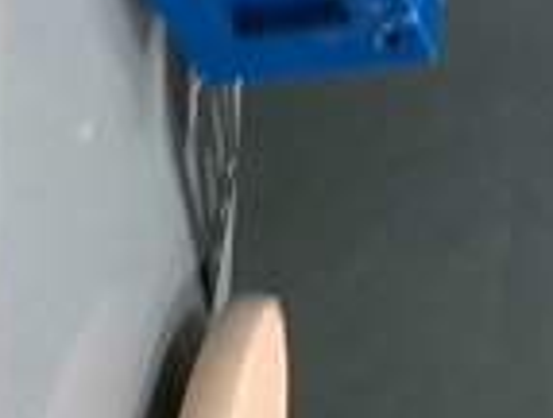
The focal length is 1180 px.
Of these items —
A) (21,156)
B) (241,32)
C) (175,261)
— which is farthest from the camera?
(175,261)

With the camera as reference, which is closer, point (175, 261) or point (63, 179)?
point (63, 179)

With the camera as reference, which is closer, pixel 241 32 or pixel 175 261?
pixel 241 32

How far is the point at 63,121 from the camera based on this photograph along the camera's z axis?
0.162 m

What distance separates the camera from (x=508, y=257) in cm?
45.0

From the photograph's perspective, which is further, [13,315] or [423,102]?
[423,102]

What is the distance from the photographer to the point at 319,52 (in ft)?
0.608

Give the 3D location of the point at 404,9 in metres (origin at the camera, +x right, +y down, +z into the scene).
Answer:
(0.019, -0.029, 0.174)

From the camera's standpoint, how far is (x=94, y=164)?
7.03 inches

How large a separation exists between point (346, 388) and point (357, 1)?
0.317m

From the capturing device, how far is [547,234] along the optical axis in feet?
1.462

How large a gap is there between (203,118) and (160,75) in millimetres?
24

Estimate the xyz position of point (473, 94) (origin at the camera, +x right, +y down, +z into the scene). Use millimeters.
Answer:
(73, -43, 443)

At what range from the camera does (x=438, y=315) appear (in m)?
0.459

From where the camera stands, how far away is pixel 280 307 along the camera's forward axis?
1.540 feet

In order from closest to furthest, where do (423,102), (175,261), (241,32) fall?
1. (241,32)
2. (175,261)
3. (423,102)

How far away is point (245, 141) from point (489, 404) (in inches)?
5.42

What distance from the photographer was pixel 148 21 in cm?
20.2

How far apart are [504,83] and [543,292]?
0.079m

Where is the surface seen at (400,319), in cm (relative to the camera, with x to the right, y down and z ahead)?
(4.8, 4.2, 46.2)

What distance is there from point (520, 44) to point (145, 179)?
26.2cm

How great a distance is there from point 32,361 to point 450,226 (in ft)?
1.014

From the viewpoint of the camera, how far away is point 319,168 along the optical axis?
45.7cm
